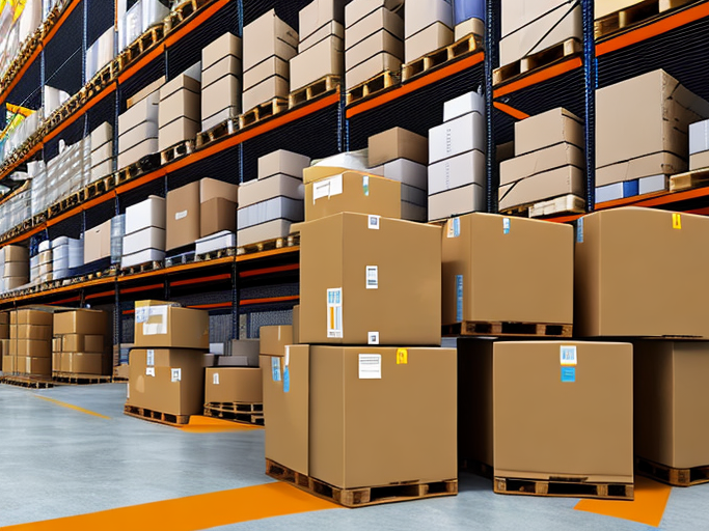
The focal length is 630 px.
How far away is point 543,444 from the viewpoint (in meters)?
2.91

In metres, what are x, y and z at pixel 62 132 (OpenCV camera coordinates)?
(-5.75, -2.63, 12.17)

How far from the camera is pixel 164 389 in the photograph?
531 cm

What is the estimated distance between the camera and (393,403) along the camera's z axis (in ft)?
9.23

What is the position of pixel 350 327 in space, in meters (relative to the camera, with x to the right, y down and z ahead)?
(-0.02, 0.28, 2.83)

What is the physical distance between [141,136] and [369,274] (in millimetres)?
6400

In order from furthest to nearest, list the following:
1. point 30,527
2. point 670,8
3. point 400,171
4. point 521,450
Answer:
point 400,171 > point 670,8 > point 521,450 > point 30,527

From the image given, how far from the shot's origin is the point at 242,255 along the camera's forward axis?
6.41 m

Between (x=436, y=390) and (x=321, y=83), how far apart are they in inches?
152

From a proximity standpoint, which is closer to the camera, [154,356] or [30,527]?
[30,527]

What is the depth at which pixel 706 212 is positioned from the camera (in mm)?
3992

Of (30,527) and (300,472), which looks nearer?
(30,527)

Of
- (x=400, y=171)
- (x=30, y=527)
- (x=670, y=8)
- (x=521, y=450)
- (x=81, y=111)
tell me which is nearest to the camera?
(x=30, y=527)

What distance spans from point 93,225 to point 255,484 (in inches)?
407

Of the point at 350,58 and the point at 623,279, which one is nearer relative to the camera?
the point at 623,279

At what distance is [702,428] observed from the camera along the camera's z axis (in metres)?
3.16

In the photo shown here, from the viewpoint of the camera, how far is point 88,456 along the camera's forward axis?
361cm

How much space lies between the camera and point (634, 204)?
3.88 m

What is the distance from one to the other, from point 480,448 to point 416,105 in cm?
363

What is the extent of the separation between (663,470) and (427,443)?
125 cm

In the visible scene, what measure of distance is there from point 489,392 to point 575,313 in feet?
2.13

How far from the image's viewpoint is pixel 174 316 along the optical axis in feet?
17.2

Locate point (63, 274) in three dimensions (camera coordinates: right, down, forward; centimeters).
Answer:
(-493, 15, 1048)
